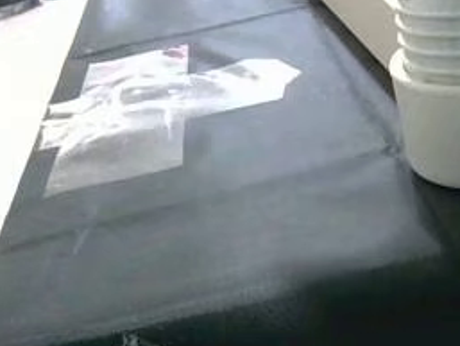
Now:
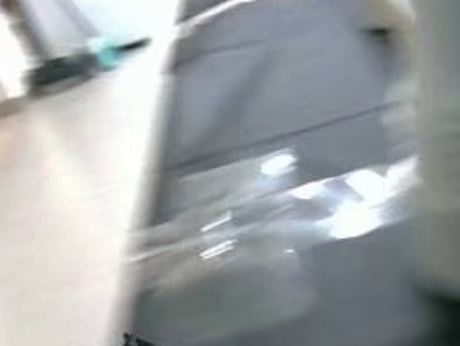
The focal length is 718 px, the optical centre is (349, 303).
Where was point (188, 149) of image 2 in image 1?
[100, 42]
